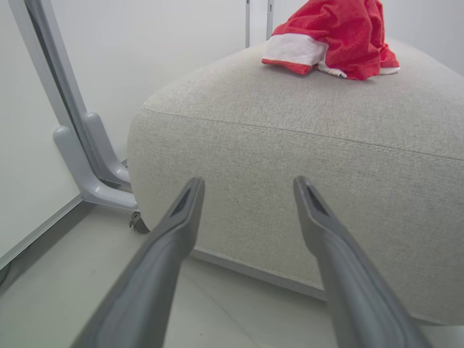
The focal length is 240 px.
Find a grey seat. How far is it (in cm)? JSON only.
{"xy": [439, 178], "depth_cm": 21.8}
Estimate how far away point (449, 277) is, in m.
0.245
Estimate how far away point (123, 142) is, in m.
0.656
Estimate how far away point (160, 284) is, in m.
0.066
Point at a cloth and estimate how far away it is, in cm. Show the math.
Location: (329, 37)
Edge pixels: (269, 40), (384, 40)
Size in the image = 384 − 269 = 115 px
Actual size ≈ 15.6 cm
Depth = focal length × actual size / size in the image = 240 × 15.6 / 115 = 32.6 cm
